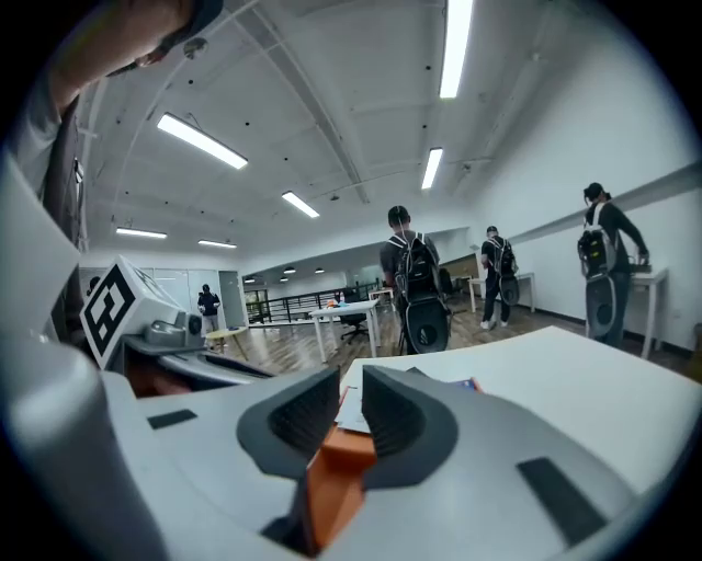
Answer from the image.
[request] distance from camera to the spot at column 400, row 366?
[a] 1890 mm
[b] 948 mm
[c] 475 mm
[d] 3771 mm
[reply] [c]
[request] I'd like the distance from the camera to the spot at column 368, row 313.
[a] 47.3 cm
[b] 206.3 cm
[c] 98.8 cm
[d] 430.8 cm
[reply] [b]
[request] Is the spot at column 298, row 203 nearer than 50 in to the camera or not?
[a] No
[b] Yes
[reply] [a]
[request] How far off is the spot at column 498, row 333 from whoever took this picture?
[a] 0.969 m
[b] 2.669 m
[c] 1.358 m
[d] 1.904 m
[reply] [d]
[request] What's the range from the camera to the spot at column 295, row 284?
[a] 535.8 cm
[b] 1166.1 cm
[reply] [a]
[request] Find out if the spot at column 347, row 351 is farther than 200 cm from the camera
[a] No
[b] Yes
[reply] [b]
